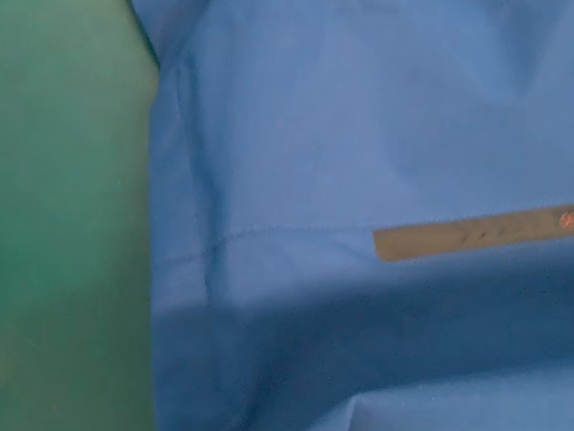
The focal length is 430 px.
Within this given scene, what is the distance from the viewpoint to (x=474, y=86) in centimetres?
18.9

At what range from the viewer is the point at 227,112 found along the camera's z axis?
0.183 m

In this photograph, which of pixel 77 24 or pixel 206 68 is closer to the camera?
pixel 206 68

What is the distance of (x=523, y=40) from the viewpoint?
196 mm

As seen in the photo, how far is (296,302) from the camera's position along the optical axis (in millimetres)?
164

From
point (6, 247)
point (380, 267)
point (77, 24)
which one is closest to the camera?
point (380, 267)

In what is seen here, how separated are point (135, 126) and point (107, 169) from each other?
2.3 centimetres

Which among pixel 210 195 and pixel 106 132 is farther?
pixel 106 132

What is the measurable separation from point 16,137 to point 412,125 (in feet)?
0.586

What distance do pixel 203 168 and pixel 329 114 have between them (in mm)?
56

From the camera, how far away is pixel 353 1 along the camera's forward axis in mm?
194

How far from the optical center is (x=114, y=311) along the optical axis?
0.180m

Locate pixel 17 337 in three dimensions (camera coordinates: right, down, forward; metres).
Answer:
(-0.116, 0.049, 0.175)

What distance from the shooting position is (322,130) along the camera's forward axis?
181 mm

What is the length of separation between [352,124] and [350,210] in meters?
0.034

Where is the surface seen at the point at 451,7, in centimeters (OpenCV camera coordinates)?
(6.9, -8.0, 20.0)

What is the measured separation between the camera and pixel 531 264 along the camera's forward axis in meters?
0.169
